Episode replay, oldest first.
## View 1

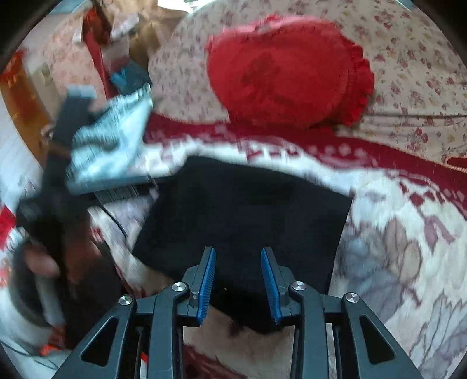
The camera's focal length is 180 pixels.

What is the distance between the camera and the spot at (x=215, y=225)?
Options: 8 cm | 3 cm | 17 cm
17 cm

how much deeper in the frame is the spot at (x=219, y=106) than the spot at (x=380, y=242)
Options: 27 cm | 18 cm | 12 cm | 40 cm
40 cm

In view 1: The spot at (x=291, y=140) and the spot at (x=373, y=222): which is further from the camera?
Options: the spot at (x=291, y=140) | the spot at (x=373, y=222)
the spot at (x=291, y=140)

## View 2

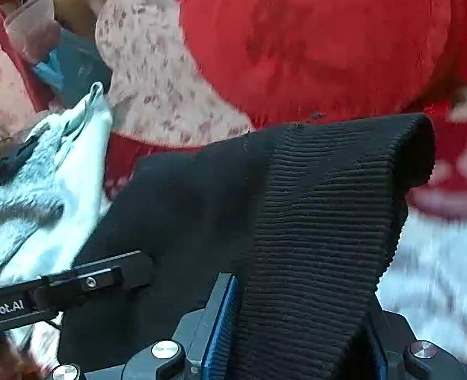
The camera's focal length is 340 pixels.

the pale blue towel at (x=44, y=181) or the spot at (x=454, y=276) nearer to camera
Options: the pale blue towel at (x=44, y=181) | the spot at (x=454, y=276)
the spot at (x=454, y=276)

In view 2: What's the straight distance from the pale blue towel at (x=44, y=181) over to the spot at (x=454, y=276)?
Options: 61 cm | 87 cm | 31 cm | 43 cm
61 cm

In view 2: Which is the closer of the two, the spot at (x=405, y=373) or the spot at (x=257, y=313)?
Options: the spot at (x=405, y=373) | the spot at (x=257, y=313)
the spot at (x=405, y=373)

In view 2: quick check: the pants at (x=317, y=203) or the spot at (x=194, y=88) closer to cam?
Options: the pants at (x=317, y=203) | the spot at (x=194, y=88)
the pants at (x=317, y=203)

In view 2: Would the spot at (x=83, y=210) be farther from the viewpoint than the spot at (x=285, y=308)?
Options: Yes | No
Yes

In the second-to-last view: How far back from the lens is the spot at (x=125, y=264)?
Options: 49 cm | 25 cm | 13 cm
25 cm

